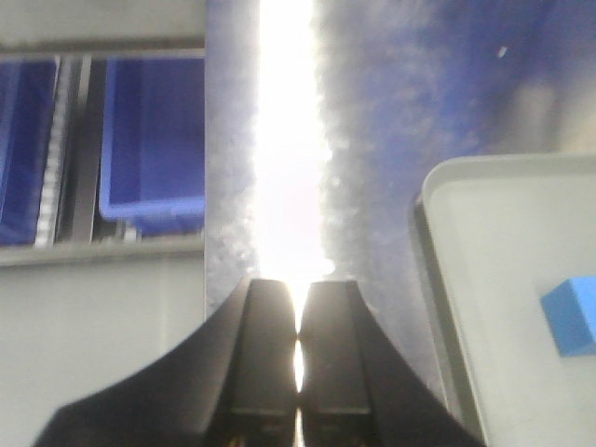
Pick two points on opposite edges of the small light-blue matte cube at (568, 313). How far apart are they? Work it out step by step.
Actual size: about 4.4 cm
Endpoints: (568, 279), (568, 356)
Size in the image = 356 - 279 = 77 px
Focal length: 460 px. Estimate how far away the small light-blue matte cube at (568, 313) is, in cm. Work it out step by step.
Depth = focal length * actual size / size in the image = 460 * 4.4 / 77 = 26.3 cm
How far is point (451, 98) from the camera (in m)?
0.374
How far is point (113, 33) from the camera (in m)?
0.507
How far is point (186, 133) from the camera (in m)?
1.028
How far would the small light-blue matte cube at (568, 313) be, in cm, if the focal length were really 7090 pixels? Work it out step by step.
Depth = focal length * actual size / size in the image = 7090 * 4.4 / 77 = 405.1 cm
